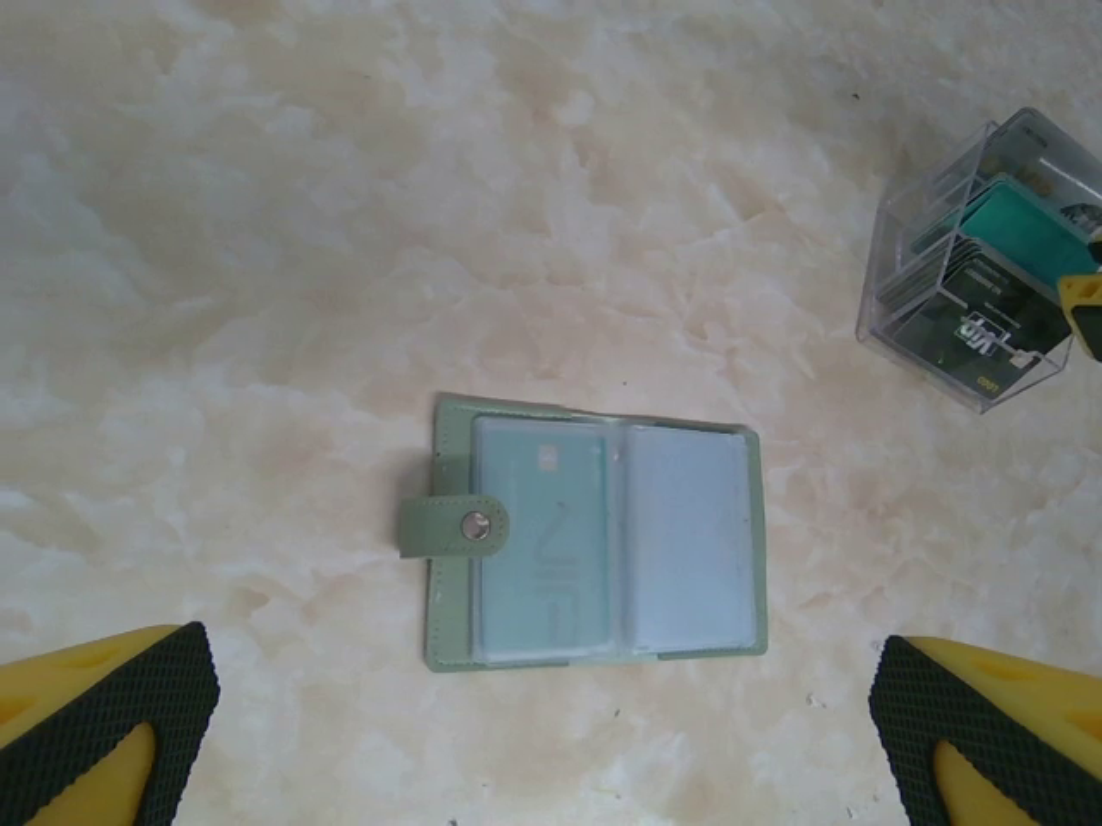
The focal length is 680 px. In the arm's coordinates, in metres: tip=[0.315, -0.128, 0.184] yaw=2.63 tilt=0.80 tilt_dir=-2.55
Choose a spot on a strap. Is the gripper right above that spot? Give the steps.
Strap: pixel (438, 525)
Spot straight below the gripper: (345, 611)
Offset right in the image ≈ 0.025 m
Offset up in the image ≈ 0.030 m
Image right, in the arm's axes = (cos(yaw), sin(yaw)) = (cos(2.63), sin(2.63)) = (-0.872, 0.490)
Image up, in the arm's axes = (-sin(yaw), cos(yaw)) = (-0.490, -0.872)
Move = offset right × image right + offset up × image up = 0.025 × (-0.872, 0.490) + 0.030 × (-0.490, -0.872) = (-0.036, -0.014) m
Target = tip + move = (0.315, -0.128) + (-0.036, -0.014) = (0.279, -0.142) m
Distance to move = √((-0.036)² + (-0.014)²) = 0.039 m
Lined up (within 0.02 m)? 0.039 ≥ 0.02, so no
